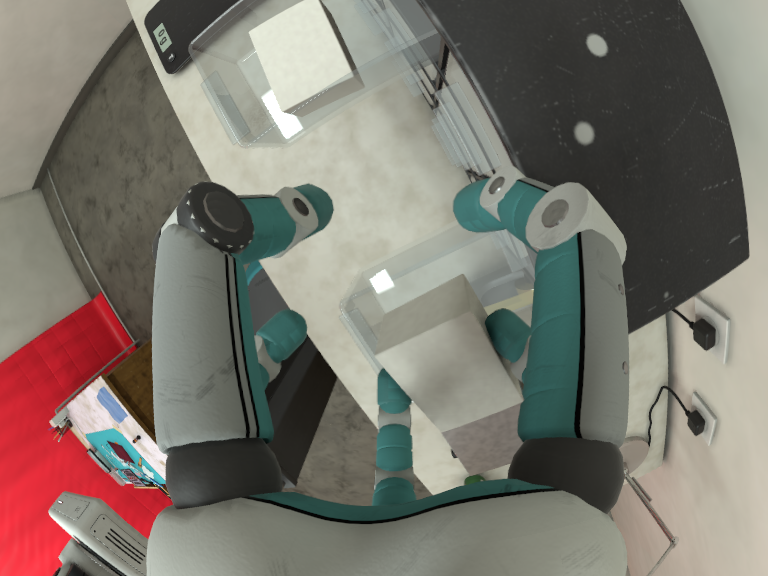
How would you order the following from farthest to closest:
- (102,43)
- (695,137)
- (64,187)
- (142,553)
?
(64,187), (102,43), (142,553), (695,137)

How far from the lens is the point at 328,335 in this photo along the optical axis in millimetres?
551

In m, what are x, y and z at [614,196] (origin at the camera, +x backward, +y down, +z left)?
(-0.141, -0.048, -0.120)

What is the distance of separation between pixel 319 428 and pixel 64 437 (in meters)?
1.647

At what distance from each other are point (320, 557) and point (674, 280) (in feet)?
0.739

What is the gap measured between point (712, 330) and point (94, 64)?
252.9 cm

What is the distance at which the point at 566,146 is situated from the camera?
5.36 inches

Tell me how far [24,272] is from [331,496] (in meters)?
2.723

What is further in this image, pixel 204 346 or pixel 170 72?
pixel 170 72

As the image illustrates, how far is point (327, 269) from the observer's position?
50.5 centimetres

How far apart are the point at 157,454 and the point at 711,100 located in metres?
1.626

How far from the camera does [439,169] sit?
1.404 feet

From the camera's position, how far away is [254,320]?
4.189 ft

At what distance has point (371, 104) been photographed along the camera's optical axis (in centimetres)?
40.4

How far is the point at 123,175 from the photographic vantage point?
1.373 m

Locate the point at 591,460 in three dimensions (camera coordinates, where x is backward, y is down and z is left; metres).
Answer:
(-0.034, 0.023, -0.028)

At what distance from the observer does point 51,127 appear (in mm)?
1140

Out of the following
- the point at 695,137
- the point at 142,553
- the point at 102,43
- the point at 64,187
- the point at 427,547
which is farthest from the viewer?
the point at 64,187

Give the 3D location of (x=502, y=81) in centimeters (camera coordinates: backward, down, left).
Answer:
(-12.9, -9.7, -5.6)

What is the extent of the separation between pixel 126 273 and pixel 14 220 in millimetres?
1116

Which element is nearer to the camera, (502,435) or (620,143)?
(620,143)

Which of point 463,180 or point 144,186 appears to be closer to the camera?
point 463,180

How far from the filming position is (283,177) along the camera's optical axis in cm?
45.8
